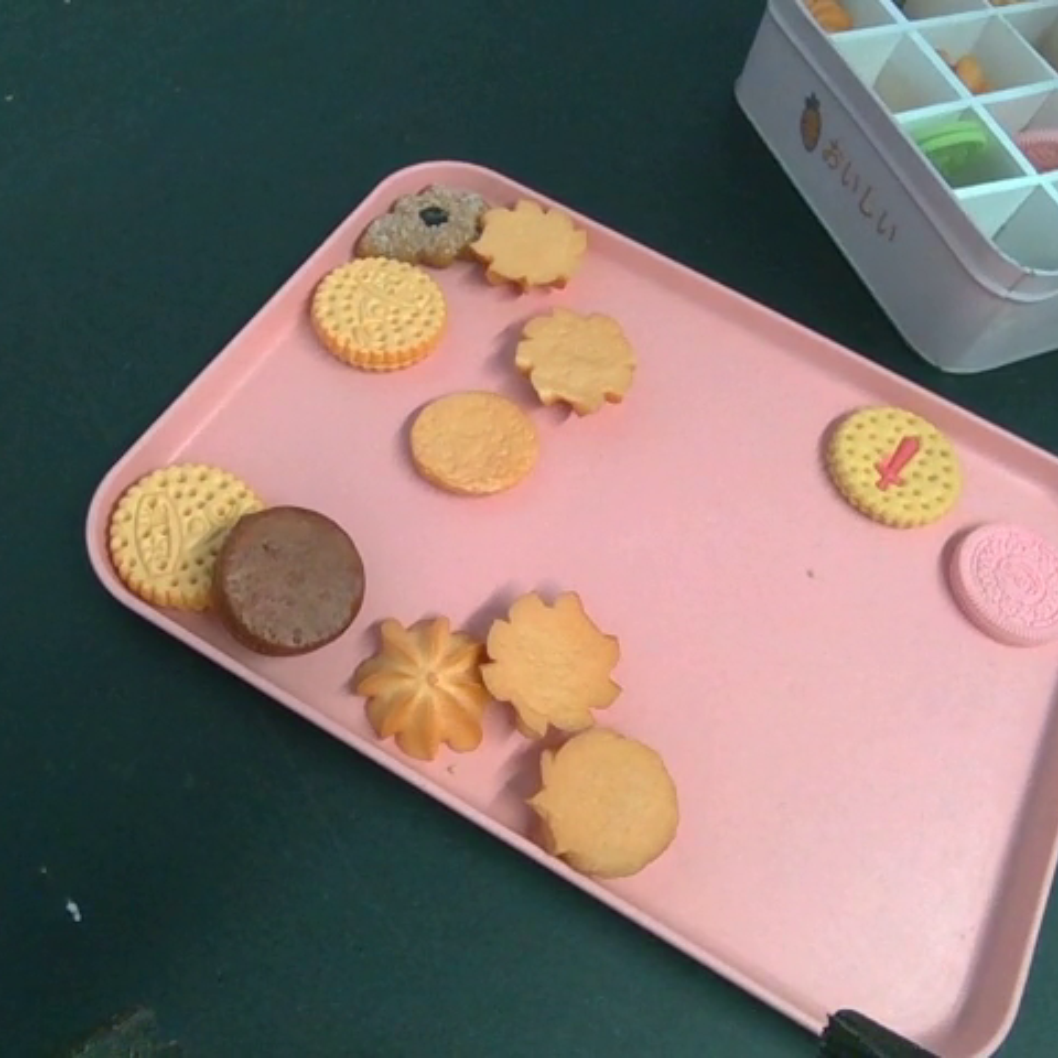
**right or left: where does the dark brown cookie at (292, 571) have to go to get to the tray at (869, 739)?**
right

**If the pale pink cookie at (1010, 578) had to go to where the orange cookie at (576, 362) is, what would the move be in the camera's left/right, up/down and forward/back directions? I need it in centimetres.**
left 14.7 cm; up 7.5 cm; forward 1.2 cm

**Quick check: is the orange cookie at (576, 362) too wide for fingers that open to 8 cm? Write 1 for yes and 0 for no.**
0

